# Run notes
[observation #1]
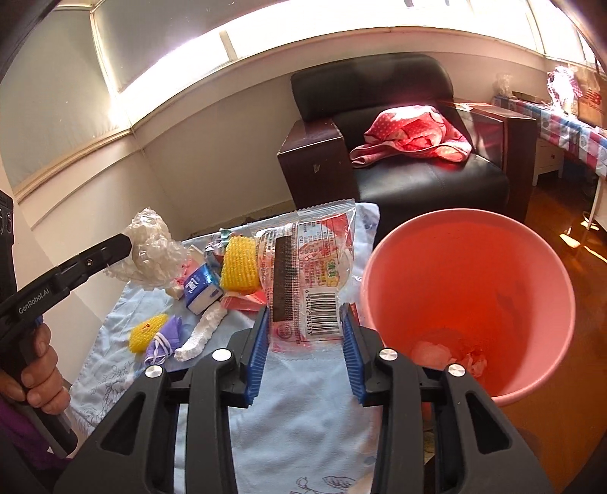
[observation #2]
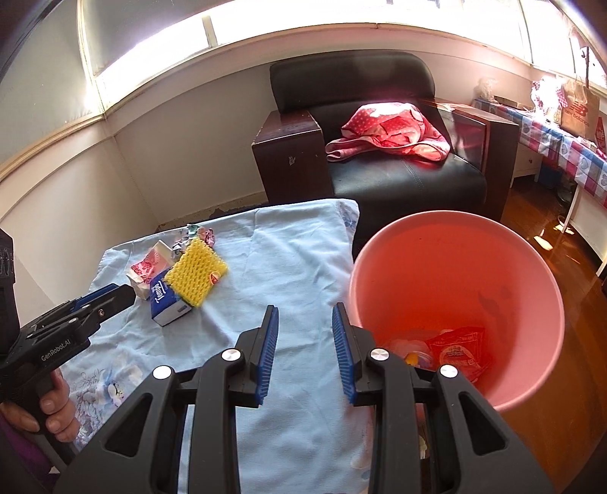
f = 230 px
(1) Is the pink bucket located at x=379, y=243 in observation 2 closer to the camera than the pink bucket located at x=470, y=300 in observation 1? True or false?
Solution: true
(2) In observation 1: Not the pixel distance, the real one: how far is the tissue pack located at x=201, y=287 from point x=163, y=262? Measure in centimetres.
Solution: 17.0 cm
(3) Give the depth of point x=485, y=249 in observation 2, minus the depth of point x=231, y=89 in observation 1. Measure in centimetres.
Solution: -74.3 cm
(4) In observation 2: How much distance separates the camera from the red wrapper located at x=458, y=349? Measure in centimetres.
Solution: 24.9 cm
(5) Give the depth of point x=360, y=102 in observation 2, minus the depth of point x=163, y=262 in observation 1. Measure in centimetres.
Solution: 74.2 cm
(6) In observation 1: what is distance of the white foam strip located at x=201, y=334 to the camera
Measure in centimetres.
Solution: 25.7 cm
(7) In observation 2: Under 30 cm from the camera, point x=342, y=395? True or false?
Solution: true
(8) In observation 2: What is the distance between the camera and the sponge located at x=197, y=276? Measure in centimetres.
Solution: 26.8 cm
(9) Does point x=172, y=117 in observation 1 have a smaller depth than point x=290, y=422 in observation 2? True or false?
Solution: false
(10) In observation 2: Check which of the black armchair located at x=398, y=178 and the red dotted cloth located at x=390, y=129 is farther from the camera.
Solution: the red dotted cloth
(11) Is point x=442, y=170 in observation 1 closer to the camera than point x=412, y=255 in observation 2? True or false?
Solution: false
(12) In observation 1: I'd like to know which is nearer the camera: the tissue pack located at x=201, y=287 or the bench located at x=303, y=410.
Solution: the bench
